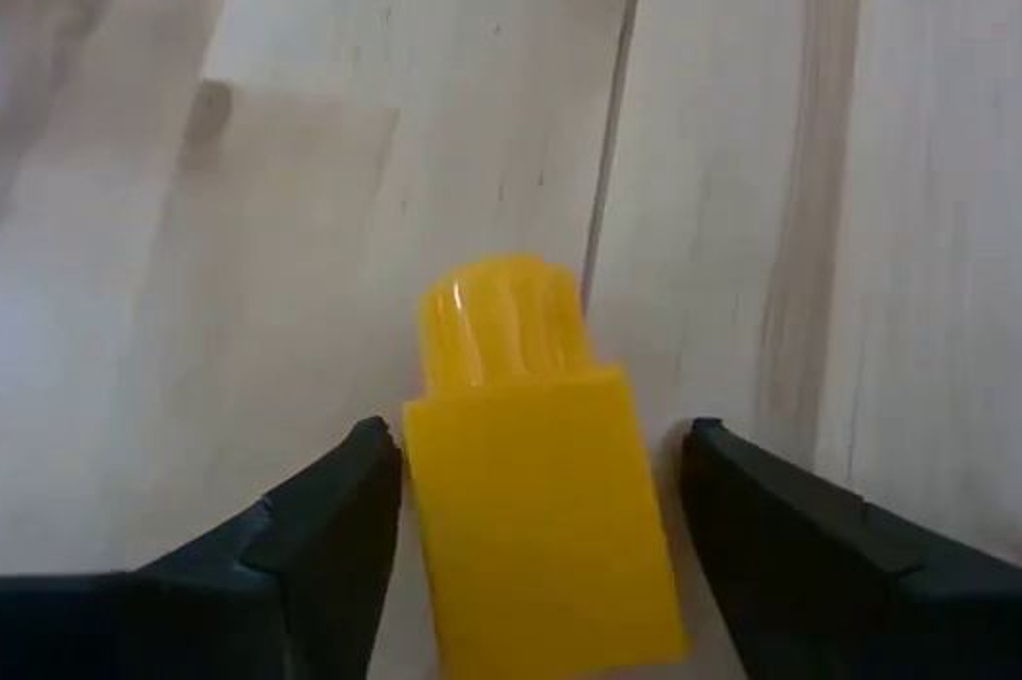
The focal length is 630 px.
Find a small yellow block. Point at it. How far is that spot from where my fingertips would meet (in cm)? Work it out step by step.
Where the fingertips would meet: at (544, 447), depth ~ 11.0 cm
Small yellow block: at (528, 491), depth ~ 7.8 cm
Forward = object depth - fingertip depth = 7.8 - 11.0 = -3.2 cm
Right of the fingertips ~ -0.5 cm
Down from the fingertips ~ 0.0 cm
Total distance = sqrt(forward**2 + right**2 + down**2) = sqrt((-3.2)**2 + (-0.5)**2 + 0.0**2) = 3.2 cm
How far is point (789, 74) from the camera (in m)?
0.12
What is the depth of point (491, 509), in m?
0.08
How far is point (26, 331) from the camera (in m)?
0.12
